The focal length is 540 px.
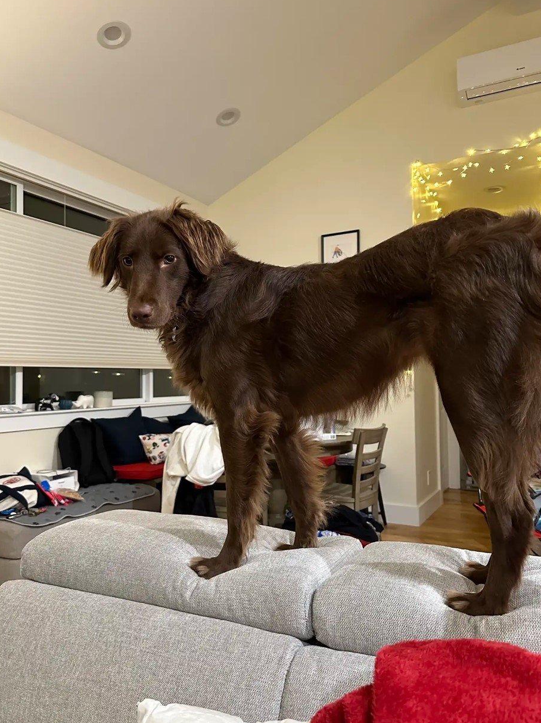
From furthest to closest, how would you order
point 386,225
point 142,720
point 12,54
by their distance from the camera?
point 386,225, point 12,54, point 142,720

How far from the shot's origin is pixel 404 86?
5.16m

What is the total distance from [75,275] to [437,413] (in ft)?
12.5

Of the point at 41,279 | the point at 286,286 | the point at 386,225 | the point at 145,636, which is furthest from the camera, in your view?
the point at 386,225

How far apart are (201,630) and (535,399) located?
68 centimetres

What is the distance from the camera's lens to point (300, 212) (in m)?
5.57

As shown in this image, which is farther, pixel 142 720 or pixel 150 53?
pixel 150 53

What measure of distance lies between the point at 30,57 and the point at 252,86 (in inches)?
70.8

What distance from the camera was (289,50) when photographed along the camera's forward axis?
4311 mm

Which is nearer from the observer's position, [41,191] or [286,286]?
[286,286]

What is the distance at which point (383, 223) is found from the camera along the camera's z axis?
16.9ft

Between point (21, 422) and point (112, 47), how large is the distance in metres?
2.65

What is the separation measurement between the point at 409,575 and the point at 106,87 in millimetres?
4044

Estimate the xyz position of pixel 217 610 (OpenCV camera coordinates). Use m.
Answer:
(-0.10, 0.46, 1.00)

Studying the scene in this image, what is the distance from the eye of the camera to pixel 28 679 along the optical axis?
1.03 m

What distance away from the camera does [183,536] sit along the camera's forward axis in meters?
1.27

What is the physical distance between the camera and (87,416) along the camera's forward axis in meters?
4.46

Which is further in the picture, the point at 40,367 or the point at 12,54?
the point at 40,367

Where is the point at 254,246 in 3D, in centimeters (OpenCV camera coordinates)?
(-18, -123, 583)

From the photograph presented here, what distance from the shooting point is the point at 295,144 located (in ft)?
18.5

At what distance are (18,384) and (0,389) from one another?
14 centimetres

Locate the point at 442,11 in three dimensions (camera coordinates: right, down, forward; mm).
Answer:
(1450, -2950, 4619)

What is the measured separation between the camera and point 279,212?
5685mm
